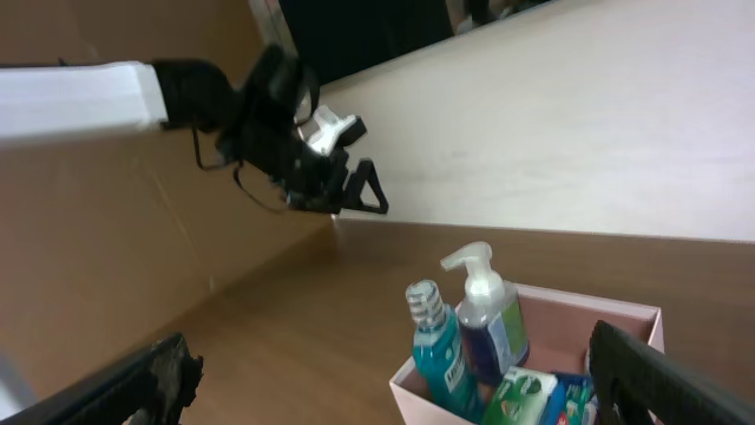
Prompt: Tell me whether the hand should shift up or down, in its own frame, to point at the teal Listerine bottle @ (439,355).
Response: down

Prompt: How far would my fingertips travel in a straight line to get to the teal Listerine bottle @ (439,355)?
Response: approx 29 centimetres

